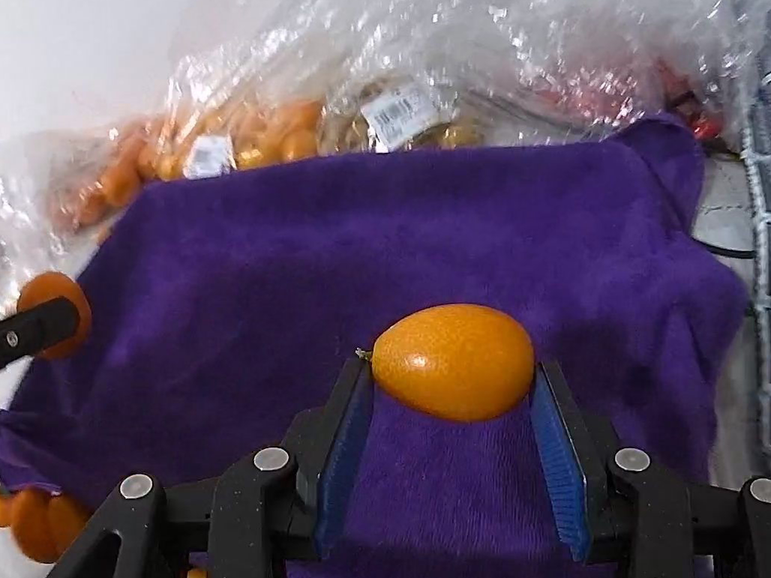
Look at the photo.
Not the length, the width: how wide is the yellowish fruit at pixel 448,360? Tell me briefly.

Maybe 4.2 cm.

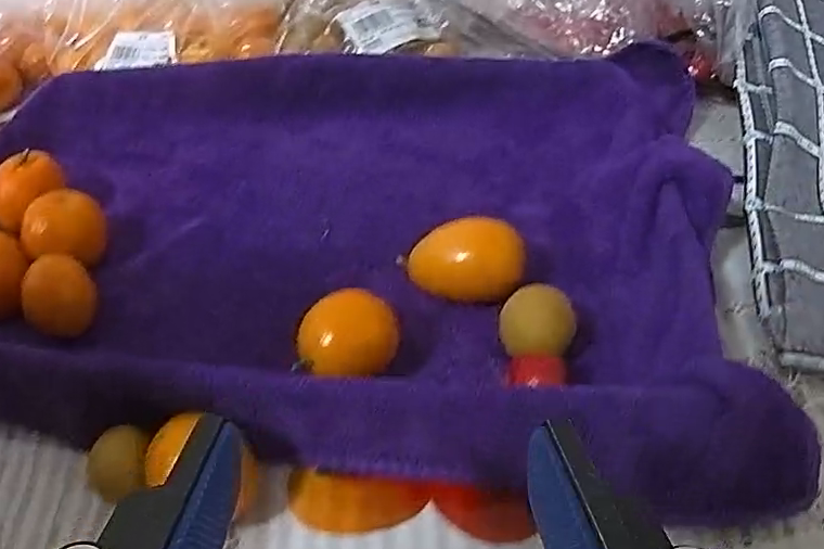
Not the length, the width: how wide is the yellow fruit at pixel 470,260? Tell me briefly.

Maybe 3.0 cm.

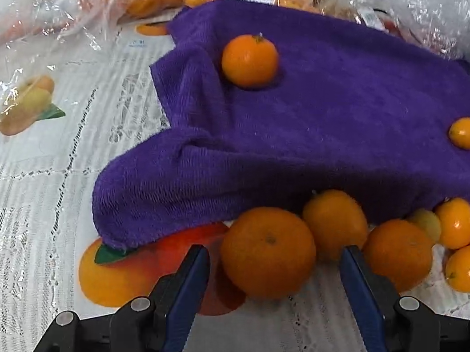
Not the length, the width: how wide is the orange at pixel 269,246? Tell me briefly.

Maybe 4.0 cm.

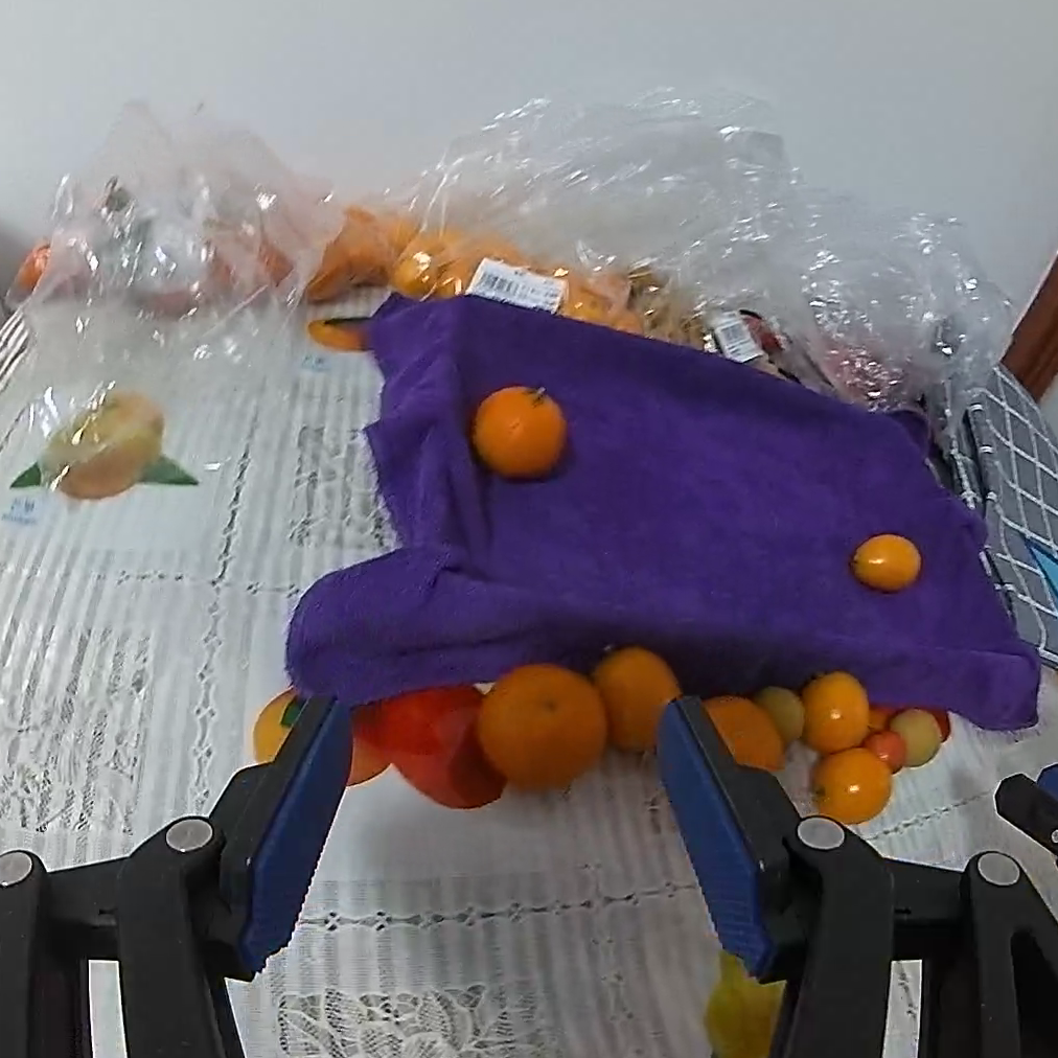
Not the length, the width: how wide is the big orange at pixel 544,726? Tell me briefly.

Maybe 4.1 cm.

